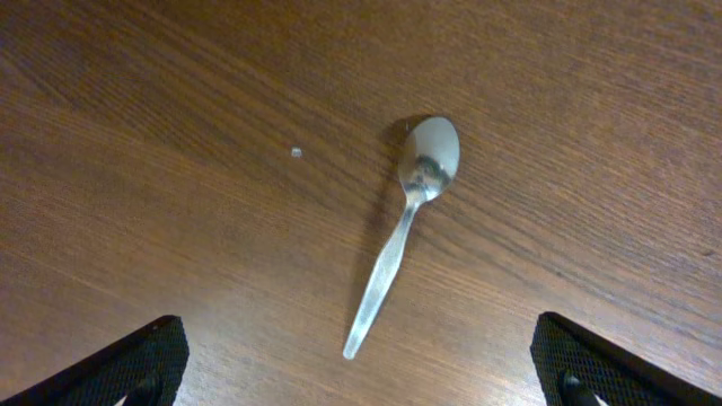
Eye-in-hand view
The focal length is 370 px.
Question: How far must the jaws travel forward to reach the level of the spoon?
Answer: Estimated 9.2cm.

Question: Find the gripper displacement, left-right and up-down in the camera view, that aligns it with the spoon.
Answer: You'd go 3.2cm to the right and 1.5cm up.

